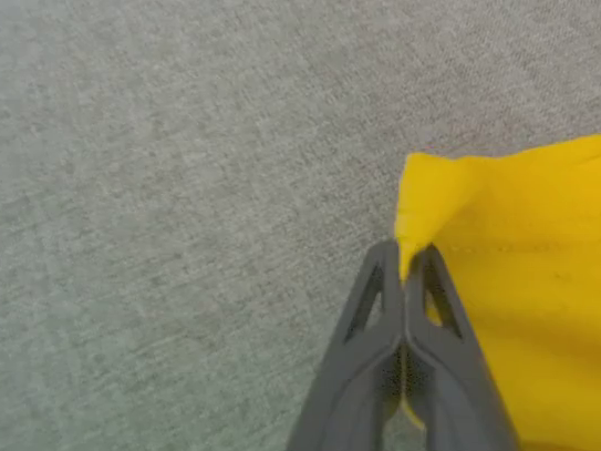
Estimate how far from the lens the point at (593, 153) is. Roughly 0.117 m.
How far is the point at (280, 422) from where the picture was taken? Roughly 0.106 m.
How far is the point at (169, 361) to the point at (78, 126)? Roughly 0.062 m.
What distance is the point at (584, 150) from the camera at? Roughly 0.118 m.
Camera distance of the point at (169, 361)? Roughly 0.113 m.
